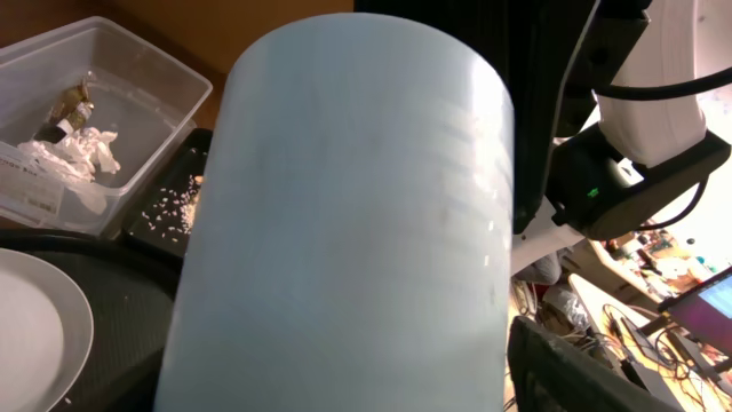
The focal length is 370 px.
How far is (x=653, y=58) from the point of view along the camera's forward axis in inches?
9.67

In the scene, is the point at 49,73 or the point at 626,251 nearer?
the point at 49,73

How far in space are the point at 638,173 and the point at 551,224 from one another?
0.286 feet

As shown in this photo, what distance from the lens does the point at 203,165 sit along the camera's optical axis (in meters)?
0.630

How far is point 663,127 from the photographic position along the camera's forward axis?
0.298m

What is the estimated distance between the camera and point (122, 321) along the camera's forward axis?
15.72 inches

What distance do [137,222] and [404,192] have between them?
526 mm

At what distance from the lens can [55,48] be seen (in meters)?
0.485

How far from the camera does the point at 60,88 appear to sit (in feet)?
1.756

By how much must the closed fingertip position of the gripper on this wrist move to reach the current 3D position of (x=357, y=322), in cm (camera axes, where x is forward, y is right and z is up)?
(-4.3, 0.0, 1.7)

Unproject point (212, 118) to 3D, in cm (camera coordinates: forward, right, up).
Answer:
(73.1, -30.5, 17.4)

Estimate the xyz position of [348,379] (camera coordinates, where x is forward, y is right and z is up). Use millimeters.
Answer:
(50, -2, -23)

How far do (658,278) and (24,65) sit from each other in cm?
376.3

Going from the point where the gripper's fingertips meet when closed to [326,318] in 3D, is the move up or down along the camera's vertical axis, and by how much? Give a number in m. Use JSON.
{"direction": "up", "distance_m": 0.018}

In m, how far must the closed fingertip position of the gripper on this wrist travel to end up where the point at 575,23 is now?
0.100

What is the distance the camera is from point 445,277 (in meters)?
0.060

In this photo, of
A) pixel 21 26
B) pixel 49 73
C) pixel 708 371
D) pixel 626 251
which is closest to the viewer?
pixel 49 73

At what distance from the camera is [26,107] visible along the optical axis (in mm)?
483

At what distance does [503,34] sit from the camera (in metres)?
0.100

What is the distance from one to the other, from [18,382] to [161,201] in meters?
0.264

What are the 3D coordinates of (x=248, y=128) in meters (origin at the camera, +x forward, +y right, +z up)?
(0.067, -0.021, 0.014)

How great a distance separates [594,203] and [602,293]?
1.581 m

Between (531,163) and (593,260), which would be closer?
(531,163)

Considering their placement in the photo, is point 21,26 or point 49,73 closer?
point 49,73

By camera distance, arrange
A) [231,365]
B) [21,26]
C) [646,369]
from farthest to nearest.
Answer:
[646,369], [21,26], [231,365]

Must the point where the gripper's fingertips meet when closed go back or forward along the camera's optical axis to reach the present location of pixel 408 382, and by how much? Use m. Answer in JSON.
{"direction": "back", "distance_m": 0.043}

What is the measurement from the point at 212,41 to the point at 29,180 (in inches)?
22.61
